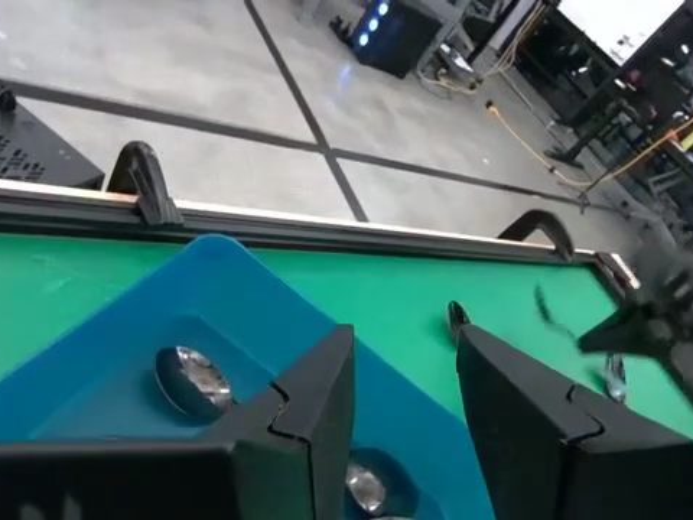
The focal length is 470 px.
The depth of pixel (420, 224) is 2.191m.
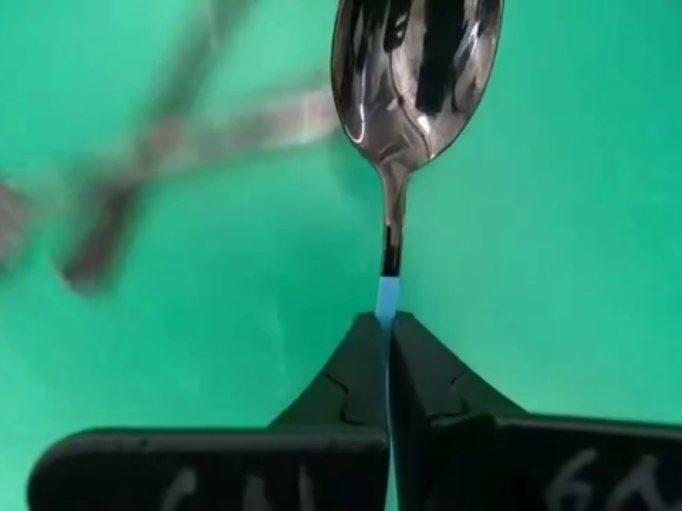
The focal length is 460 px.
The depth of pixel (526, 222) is 0.147m.
